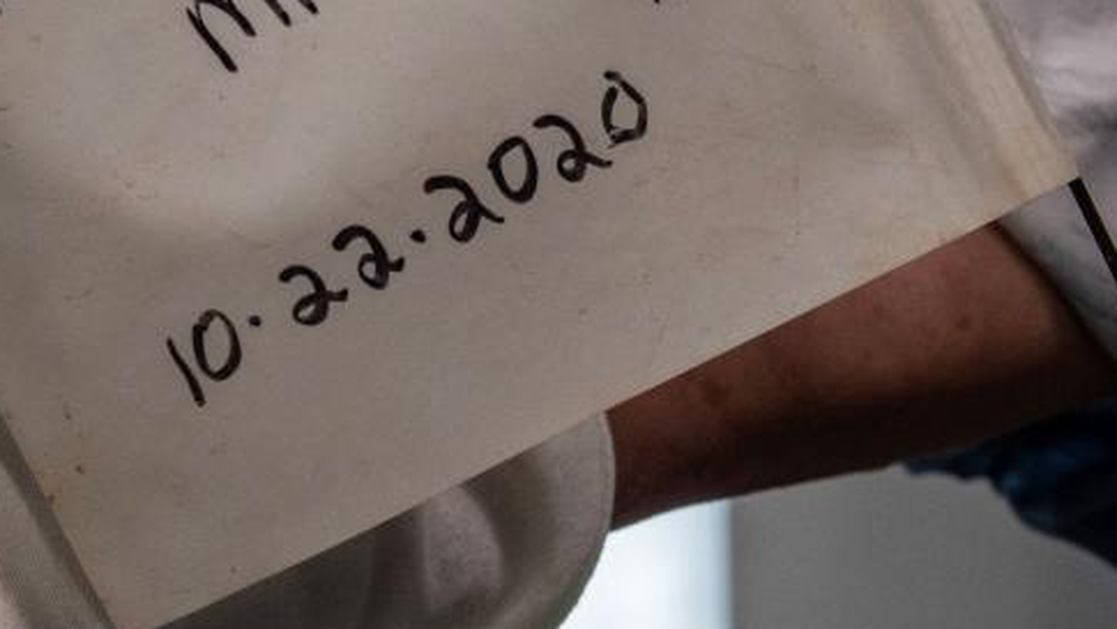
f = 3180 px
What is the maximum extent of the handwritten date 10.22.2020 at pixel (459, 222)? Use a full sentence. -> The longest measurement of the handwritten date 10.22.2020 at pixel (459, 222) is around 9.3 cm.
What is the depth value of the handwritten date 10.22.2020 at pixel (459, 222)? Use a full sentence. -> The handwritten date 10.22.2020 at pixel (459, 222) appears at a camera distance of 55.2 cm.
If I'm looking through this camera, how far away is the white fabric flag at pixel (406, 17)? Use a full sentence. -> The distance between the camera and the white fabric flag at pixel (406, 17) comes out to 55.0 cm.
